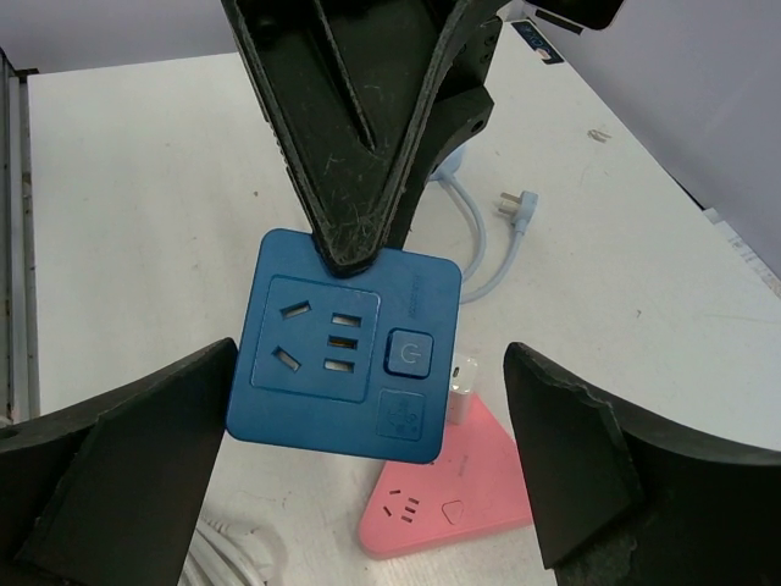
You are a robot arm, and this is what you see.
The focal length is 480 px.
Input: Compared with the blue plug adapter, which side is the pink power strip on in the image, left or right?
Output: Right.
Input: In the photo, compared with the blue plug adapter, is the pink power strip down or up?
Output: Down.
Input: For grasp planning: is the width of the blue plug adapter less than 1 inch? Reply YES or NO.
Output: NO.
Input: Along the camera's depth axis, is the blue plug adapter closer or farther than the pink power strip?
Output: Closer.
